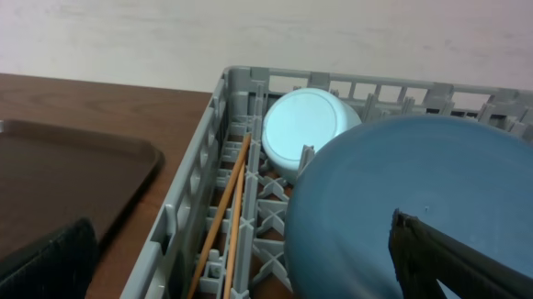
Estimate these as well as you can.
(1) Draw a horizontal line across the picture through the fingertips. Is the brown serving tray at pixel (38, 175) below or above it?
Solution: above
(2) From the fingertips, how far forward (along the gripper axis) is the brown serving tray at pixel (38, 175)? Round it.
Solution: about 9 inches
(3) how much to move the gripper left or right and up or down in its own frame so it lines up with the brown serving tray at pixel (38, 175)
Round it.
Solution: 10 inches to the left and 5 inches down
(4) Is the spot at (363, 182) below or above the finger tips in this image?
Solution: above
